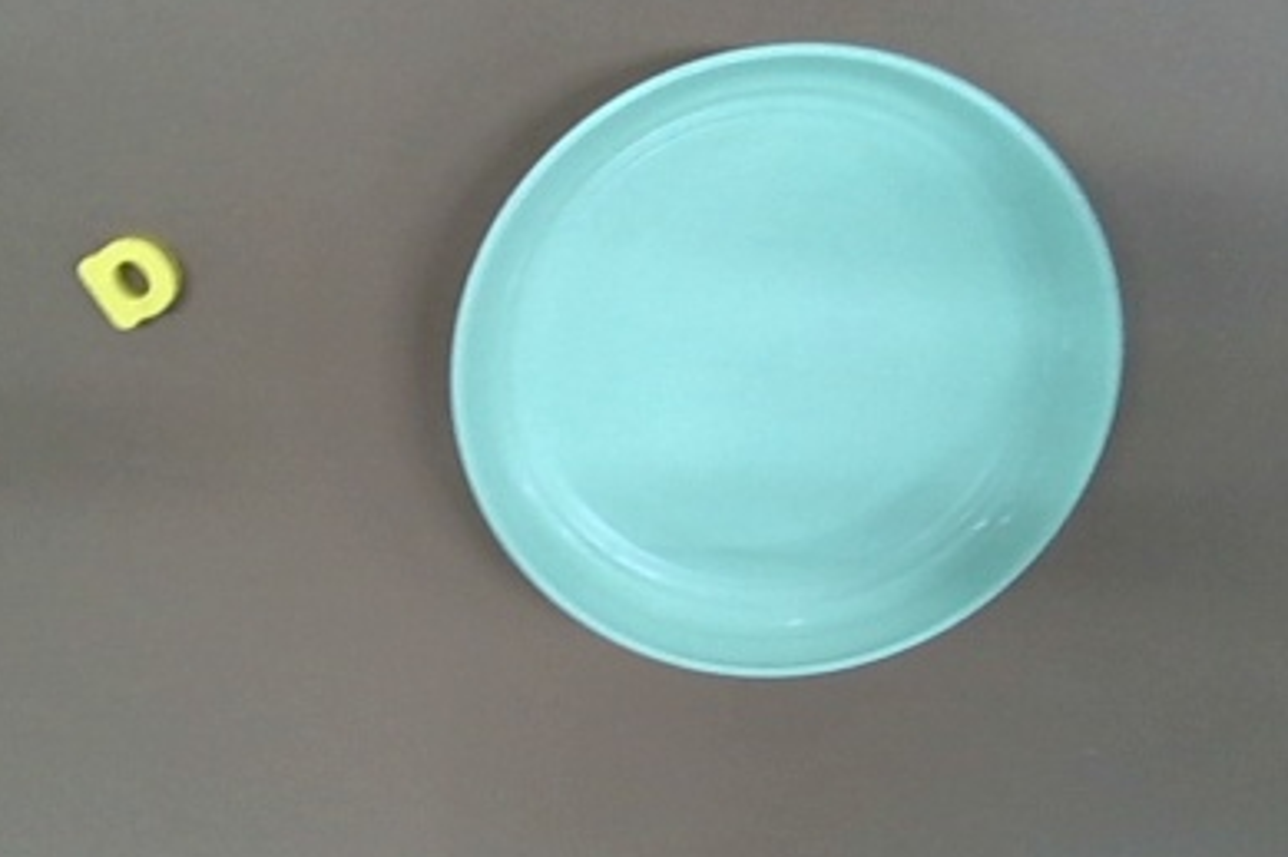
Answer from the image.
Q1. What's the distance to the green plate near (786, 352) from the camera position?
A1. 39.7 centimeters

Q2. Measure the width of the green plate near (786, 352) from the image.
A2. 19.6 centimeters

